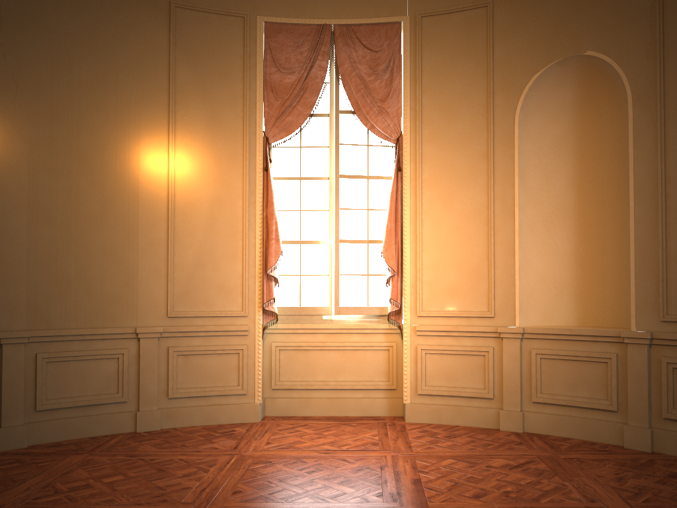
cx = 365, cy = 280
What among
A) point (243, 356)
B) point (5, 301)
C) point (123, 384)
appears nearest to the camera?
point (5, 301)

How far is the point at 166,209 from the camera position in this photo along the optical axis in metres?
5.18

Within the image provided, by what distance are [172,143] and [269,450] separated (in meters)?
2.79

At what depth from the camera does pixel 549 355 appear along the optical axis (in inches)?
193

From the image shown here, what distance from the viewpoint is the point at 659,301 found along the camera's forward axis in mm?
4359

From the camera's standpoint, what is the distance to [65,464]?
4.03 m

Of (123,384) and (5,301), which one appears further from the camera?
(123,384)

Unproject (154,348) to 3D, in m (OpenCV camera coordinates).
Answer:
(-1.82, 0.58, 5.06)

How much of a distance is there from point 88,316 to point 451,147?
3456 millimetres

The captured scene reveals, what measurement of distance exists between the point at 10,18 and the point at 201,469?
371cm

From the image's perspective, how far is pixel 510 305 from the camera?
5.09 meters

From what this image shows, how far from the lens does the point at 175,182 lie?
5214 millimetres

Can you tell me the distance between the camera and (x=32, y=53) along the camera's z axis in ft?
15.1

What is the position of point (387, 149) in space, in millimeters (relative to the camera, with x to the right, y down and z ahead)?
(215, -1275, 5695)

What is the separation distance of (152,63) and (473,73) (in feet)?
9.34

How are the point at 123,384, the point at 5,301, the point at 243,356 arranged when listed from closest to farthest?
the point at 5,301 < the point at 123,384 < the point at 243,356

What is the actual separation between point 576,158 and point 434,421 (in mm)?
2678

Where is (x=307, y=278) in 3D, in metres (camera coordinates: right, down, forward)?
(-0.57, -0.02, 5.69)

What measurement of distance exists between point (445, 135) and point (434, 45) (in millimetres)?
848

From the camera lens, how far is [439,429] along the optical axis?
5071 millimetres

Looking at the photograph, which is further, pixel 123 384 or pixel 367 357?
pixel 367 357

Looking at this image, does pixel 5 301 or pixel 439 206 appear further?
pixel 439 206

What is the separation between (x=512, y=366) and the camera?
16.5 feet
